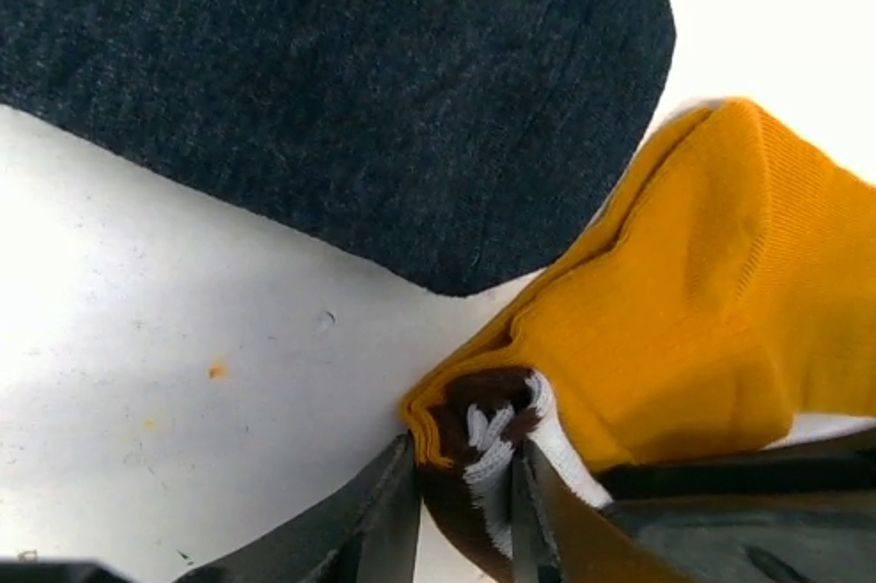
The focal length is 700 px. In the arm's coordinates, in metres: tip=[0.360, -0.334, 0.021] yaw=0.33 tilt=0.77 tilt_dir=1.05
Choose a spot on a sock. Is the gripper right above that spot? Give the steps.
Sock: at (745, 289)
Going straight down, the gripper lands at: (464, 451)
Gap right in the picture ≈ 0.081 m
Gap up in the picture ≈ 0.025 m
Picture right, in the arm's axes = (cos(yaw), sin(yaw)) = (cos(0.33), sin(0.33)) = (0.946, 0.324)
Picture up, in the arm's axes = (-sin(yaw), cos(yaw)) = (-0.324, 0.946)
Move = gap right × picture right + gap up × picture up = 0.081 × (0.946, 0.324) + 0.025 × (-0.324, 0.946) = (0.069, 0.050) m
Goal = tip + move = (0.360, -0.334) + (0.069, 0.050) = (0.429, -0.284) m
Distance to move = √(0.069² + 0.050²) = 0.085 m
Lined up (within 0.02 m)? 0.085 ≥ 0.02, so no
